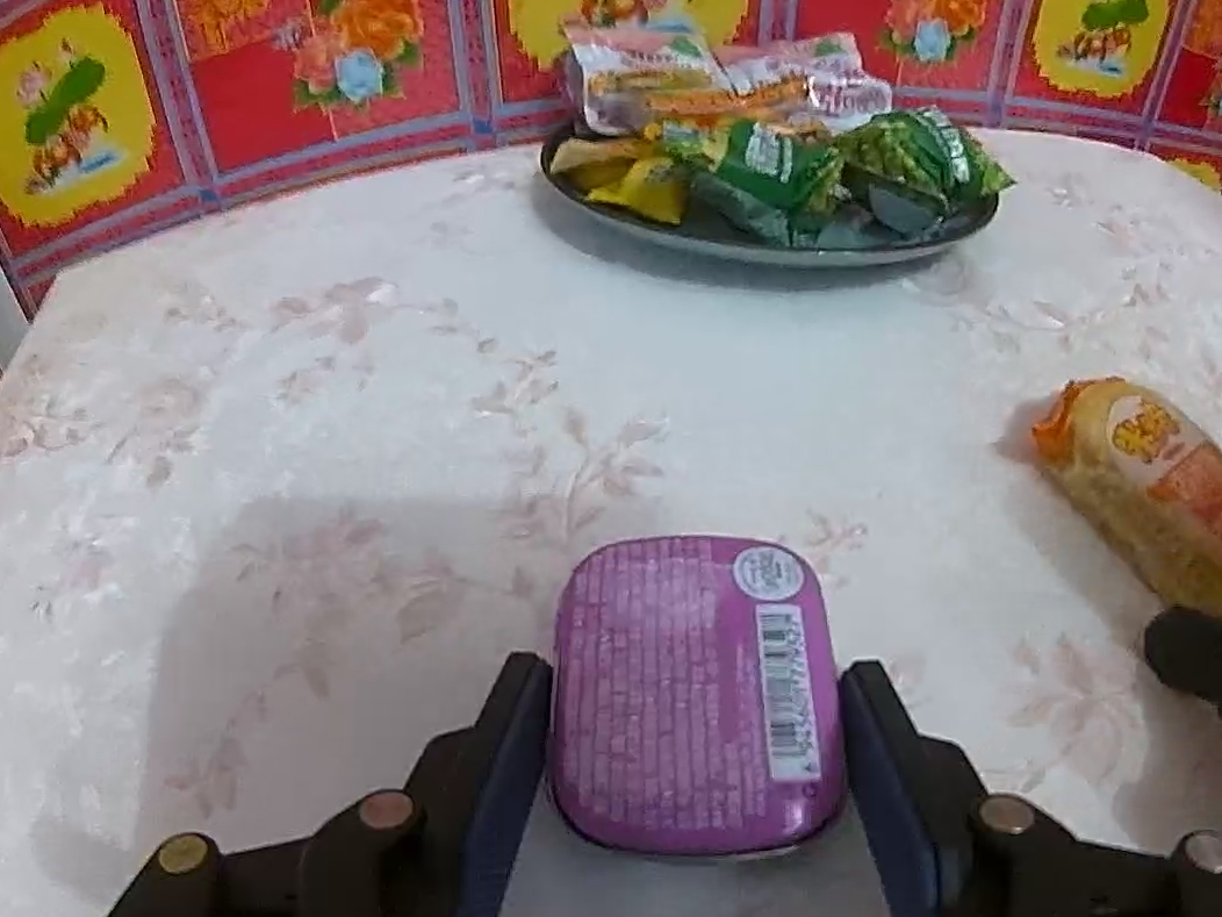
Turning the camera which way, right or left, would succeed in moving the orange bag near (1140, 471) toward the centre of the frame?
right
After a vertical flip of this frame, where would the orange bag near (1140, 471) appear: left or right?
right
